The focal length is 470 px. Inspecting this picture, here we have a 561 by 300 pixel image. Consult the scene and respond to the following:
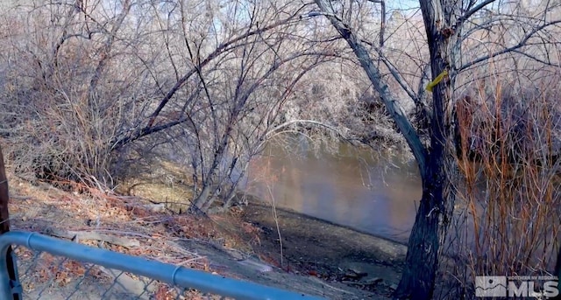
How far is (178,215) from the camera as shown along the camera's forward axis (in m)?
8.62

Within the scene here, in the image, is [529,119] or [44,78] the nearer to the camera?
[529,119]

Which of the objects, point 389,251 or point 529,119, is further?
point 389,251

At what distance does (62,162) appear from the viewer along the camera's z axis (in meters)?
8.50

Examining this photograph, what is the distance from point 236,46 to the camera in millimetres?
9023

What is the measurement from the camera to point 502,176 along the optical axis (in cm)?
400

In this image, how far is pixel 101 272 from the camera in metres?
3.89

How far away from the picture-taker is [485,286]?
13.5ft

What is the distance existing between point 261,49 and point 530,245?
6232 mm

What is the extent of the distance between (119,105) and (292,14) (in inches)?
145

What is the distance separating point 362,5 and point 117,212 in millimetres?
4898

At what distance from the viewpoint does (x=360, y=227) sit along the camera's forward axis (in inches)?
466

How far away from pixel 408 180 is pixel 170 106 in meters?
8.47

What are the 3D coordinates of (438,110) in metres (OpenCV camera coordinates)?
(1.88, -0.47, 5.62)

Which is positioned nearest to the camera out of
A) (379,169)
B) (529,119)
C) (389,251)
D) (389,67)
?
(529,119)

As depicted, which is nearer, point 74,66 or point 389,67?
point 389,67

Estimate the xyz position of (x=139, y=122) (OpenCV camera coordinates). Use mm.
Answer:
(-2798, -558, 9438)

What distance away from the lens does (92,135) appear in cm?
866

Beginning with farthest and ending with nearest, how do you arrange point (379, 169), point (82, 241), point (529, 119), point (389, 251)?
1. point (379, 169)
2. point (389, 251)
3. point (82, 241)
4. point (529, 119)

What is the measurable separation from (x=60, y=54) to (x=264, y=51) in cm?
384

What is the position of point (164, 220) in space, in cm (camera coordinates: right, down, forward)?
(-186, 114, 759)

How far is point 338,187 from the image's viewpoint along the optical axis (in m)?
14.7

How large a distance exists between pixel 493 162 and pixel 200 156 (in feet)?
22.1
